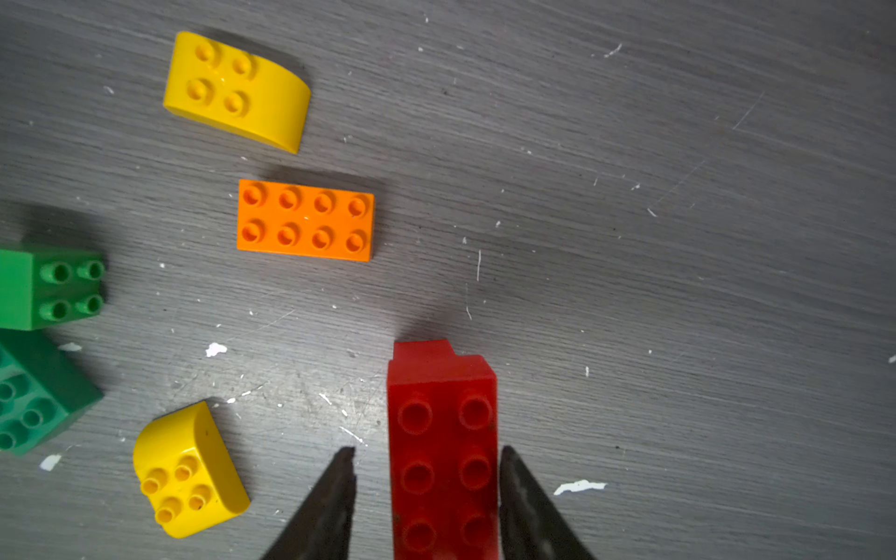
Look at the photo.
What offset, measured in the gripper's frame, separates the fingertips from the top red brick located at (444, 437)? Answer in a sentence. The TCP reaches the top red brick located at (444, 437) after a tool-frame translation of 3 mm to the right, 12 mm up and 2 mm back.
